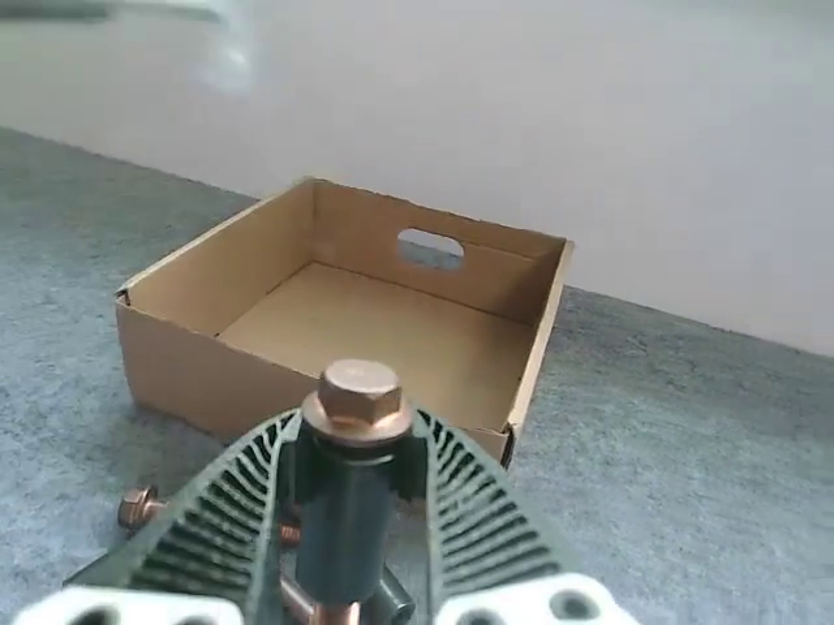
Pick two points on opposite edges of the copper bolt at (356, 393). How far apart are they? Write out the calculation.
True size ≈ 1.6 cm
Endpoints: (356, 360), (356, 445)
Apparent size = 445 − 360 = 85 px
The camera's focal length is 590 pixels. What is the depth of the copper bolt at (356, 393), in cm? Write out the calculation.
Depth = focal length × true size / apparent size = 590 × 1.6 / 85 = 11.1 cm
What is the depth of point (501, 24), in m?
0.380
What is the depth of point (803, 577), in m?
0.256
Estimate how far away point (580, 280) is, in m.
0.445
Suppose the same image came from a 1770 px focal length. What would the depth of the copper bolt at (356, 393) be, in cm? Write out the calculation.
Depth = focal length × true size / apparent size = 1770 × 1.6 / 85 = 33.3 cm
